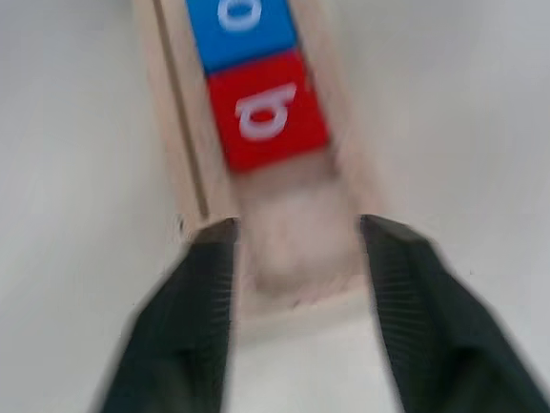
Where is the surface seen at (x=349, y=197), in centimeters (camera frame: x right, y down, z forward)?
(2.4, -0.3, 12.2)

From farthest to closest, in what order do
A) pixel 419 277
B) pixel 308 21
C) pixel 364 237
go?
pixel 308 21 → pixel 364 237 → pixel 419 277

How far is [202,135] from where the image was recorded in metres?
0.122

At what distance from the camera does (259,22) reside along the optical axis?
0.117 meters

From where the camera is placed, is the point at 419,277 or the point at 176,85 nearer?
the point at 419,277

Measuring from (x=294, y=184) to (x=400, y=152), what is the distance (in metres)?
0.038

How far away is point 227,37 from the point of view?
0.117 metres

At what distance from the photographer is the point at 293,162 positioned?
0.412ft

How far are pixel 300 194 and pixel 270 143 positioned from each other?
2.0 cm

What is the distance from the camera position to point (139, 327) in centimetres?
6.6

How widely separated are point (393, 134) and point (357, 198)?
2.7cm

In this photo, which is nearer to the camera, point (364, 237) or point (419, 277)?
point (419, 277)

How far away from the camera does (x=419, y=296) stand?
66 mm

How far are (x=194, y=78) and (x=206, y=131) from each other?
0.062ft

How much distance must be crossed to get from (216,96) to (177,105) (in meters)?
0.016

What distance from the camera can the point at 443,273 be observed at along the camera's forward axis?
0.227 ft

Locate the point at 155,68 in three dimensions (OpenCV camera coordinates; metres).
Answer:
(-0.041, -0.047, 0.128)

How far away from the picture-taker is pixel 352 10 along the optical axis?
0.459 feet

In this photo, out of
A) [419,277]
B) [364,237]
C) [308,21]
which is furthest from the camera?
[308,21]

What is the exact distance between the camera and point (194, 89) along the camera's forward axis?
12.4 centimetres

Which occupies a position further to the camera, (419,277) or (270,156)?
(270,156)

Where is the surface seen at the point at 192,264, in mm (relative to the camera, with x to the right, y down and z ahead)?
(-16, 11, 74)

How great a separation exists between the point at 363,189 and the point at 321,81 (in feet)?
0.128
